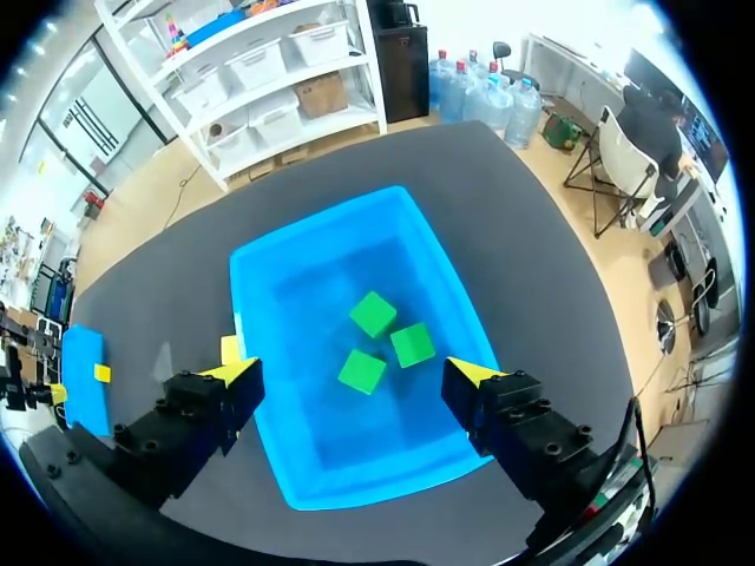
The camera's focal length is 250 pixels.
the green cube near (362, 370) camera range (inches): 7.3
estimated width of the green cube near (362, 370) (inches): 1.1
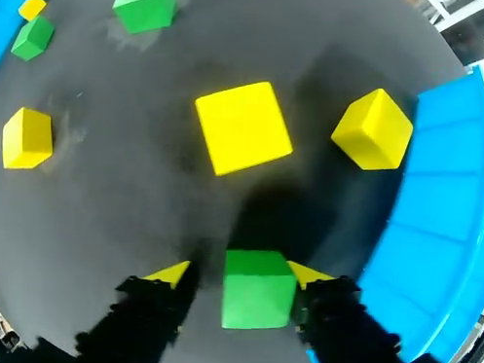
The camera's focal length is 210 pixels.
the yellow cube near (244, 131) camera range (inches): 2.8
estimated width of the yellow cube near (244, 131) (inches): 1.2
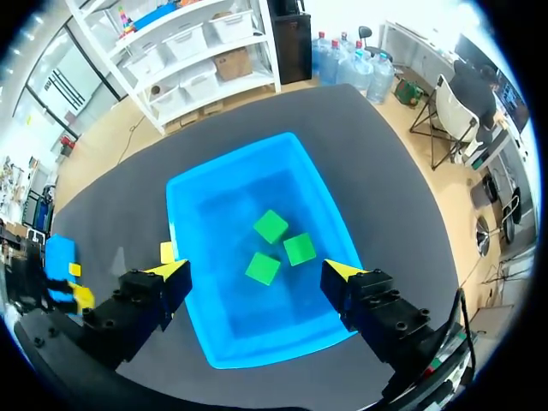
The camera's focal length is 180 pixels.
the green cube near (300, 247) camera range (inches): 7.4
